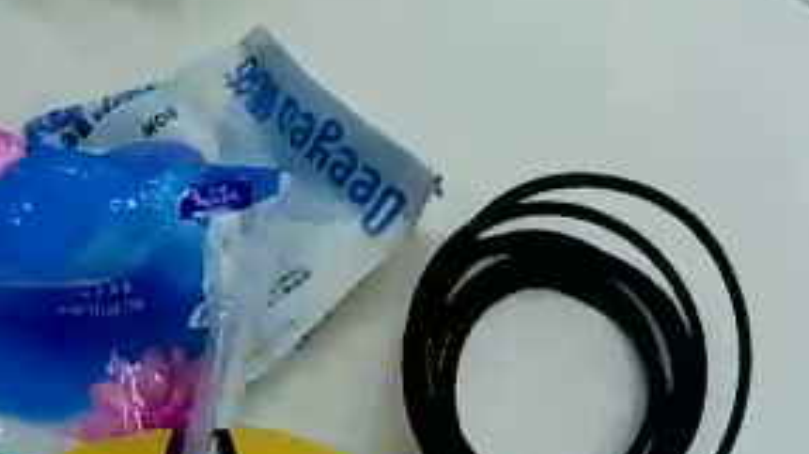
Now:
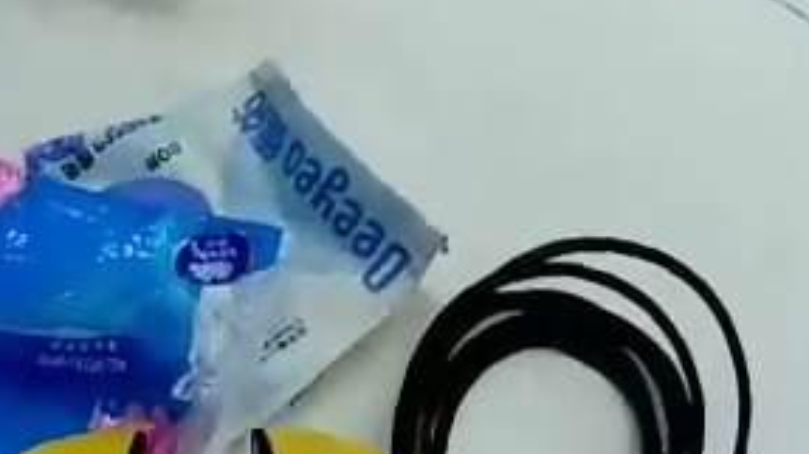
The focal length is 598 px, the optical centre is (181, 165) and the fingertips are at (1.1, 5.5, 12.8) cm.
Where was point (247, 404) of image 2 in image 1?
[259, 340]
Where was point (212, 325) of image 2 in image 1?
[222, 252]
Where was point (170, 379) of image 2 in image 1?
[187, 309]
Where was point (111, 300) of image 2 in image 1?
[122, 243]
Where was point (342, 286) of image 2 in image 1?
[342, 231]
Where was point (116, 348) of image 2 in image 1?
[131, 288]
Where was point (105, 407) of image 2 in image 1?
[123, 353]
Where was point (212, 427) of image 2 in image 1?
[225, 368]
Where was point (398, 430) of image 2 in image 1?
[407, 367]
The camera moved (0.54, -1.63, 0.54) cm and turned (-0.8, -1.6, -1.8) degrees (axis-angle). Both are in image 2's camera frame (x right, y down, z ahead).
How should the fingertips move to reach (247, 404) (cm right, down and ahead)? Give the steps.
Same point in image 1: (259, 340)
Lens distortion: too large to triangulate
Depth ≈ 15.0 cm
Right of the camera ≈ 1.8 cm
Down from the camera ≈ 6.4 cm
Offset = (right, down, depth) - fingertips = (1.8, 6.4, 15.0) - (1.1, 5.5, 12.8) = (0.7, 0.9, 2.2) cm
Between the fingers? no
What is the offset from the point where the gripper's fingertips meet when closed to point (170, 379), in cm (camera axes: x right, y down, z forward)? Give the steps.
Same point in image 1: (187, 309)
Lens distortion: too large to triangulate
Depth ≈ 14.7 cm
Right of the camera ≈ -0.3 cm
Down from the camera ≈ 5.5 cm
Offset = (right, down, depth) - fingertips = (-0.3, 5.5, 14.7) - (1.1, 5.5, 12.8) = (-1.4, 0.0, 1.9) cm
Between the fingers? no
